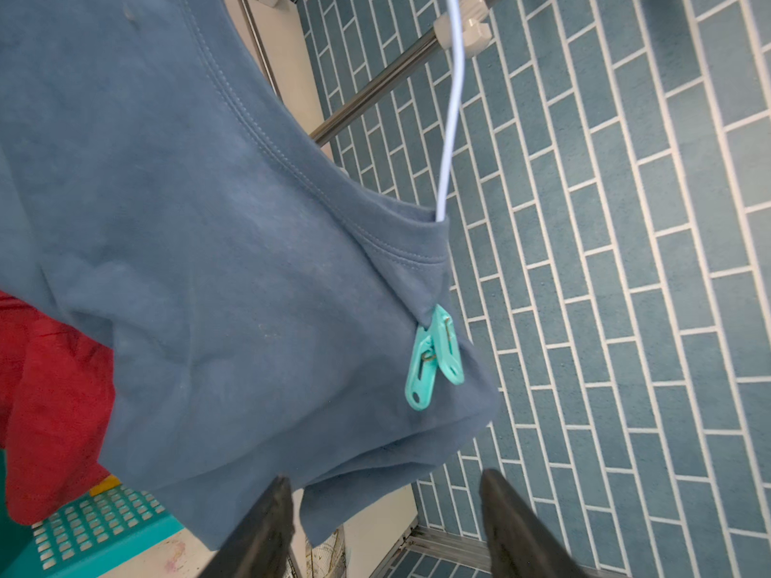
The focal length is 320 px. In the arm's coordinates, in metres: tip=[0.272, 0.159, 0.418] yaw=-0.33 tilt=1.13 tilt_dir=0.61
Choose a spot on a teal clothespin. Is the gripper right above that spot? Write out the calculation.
Teal clothespin: at (437, 354)
Going straight down, the gripper lands at: (103, 445)
Error right in the image ≈ 0.050 m
Error up in the image ≈ 0.045 m
Image right, in the arm's axes = (cos(yaw), sin(yaw)) = (cos(-0.33), sin(-0.33)) = (0.946, -0.324)
Image up, in the arm's axes = (-sin(yaw), cos(yaw)) = (0.324, 0.946)
Move = error right · image right + error up · image up = 0.050 · (0.946, -0.324) + 0.045 · (0.324, 0.946) = (0.062, 0.026) m
New position = tip + move = (0.272, 0.159) + (0.062, 0.026) = (0.334, 0.185) m
Distance to move = √(0.062² + 0.026²) = 0.067 m
Lined up (within 0.02 m)? 0.067 ≥ 0.02, so no
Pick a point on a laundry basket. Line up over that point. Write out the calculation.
Laundry basket: at (102, 528)
Going straight down, the gripper lands at: (103, 445)
Error right in the image ≈ 0.023 m
Error up in the image ≈ -0.065 m
Image right, in the arm's axes = (cos(yaw), sin(yaw)) = (cos(-0.33), sin(-0.33)) = (0.946, -0.324)
Image up, in the arm's axes = (-sin(yaw), cos(yaw)) = (0.324, 0.946)
Move = error right · image right + error up · image up = 0.023 · (0.946, -0.324) + (-0.065) · (0.324, 0.946) = (0.001, -0.069) m
New position = tip + move = (0.272, 0.159) + (0.001, -0.069) = (0.273, 0.090) m
Distance to move = √(0.001² + (-0.069)²) = 0.069 m
Lined up before the move (within 0.02 m)? 0.069 ≥ 0.02, so no
